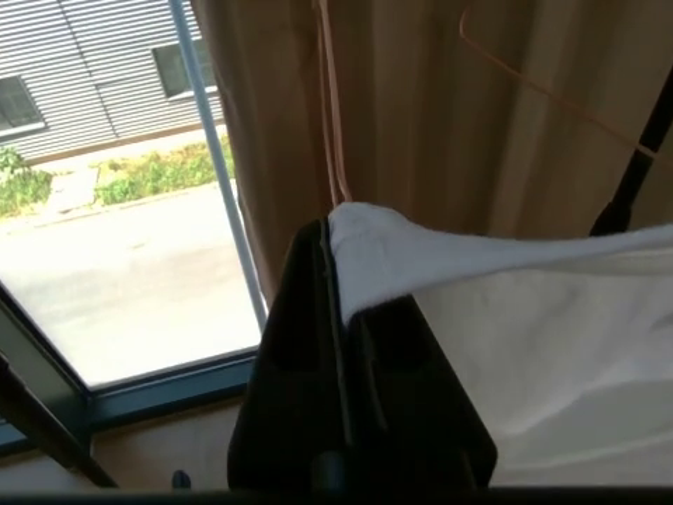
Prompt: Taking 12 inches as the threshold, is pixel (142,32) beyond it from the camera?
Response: yep

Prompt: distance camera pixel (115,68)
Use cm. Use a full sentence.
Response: The distance from the camera to pixel (115,68) is 77.7 centimeters.

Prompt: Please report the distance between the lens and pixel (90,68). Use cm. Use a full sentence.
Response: The distance from the camera to pixel (90,68) is 76.4 centimeters.

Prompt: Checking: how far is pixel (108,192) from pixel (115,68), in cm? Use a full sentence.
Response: The segment joining pixel (108,192) and pixel (115,68) has a length of 27.7 centimeters.

